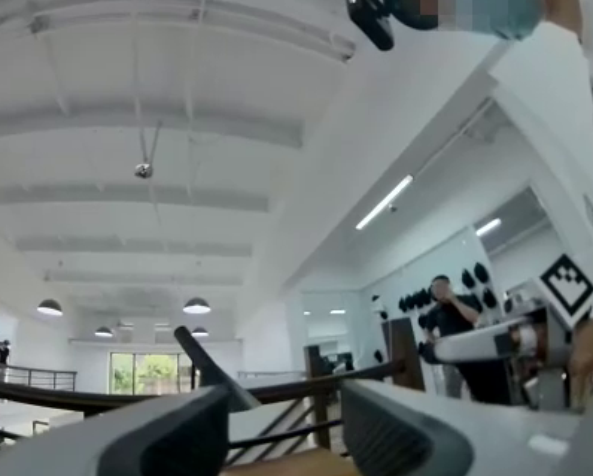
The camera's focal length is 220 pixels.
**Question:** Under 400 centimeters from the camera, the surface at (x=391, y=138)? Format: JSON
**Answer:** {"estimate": true}

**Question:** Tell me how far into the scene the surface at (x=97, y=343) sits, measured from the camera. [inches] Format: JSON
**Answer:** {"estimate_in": 187.1}

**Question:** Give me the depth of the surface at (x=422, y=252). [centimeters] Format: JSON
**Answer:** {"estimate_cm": 338.0}

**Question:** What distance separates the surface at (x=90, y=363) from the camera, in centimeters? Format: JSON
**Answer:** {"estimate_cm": 449.7}

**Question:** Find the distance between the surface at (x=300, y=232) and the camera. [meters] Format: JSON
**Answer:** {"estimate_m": 2.814}

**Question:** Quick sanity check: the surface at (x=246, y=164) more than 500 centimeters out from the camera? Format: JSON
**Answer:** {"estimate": false}

